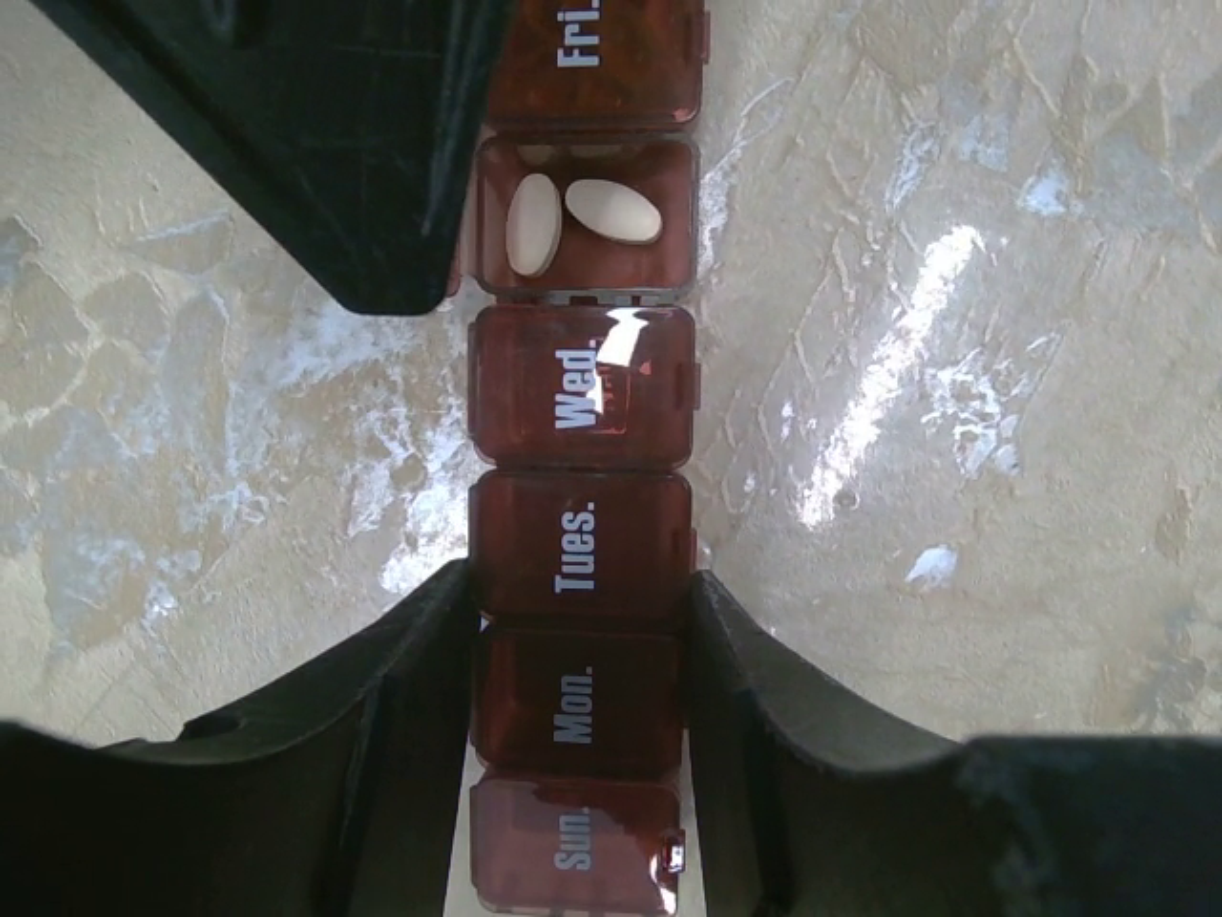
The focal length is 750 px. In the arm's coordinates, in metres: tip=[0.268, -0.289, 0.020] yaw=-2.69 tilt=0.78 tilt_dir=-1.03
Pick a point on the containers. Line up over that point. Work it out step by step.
Containers: pixel (583, 411)
Where the gripper would land: (582, 587)
Offset right in the picture ≈ 0.002 m
Offset up in the picture ≈ 0.034 m
Picture right, in the arm's axes = (cos(yaw), sin(yaw)) = (cos(-2.69), sin(-2.69)) = (-0.900, -0.436)
Picture up, in the arm's axes = (-sin(yaw), cos(yaw)) = (0.436, -0.900)
Move = offset right · picture right + offset up · picture up = 0.002 · (-0.900, -0.436) + 0.034 · (0.436, -0.900) = (0.013, -0.031) m
Goal = tip + move = (0.268, -0.289) + (0.013, -0.031) = (0.281, -0.320) m
Length of the move = √(0.013² + (-0.031)²) = 0.034 m
Lined up to begin with (within 0.02 m)? 0.034 ≥ 0.02, so no
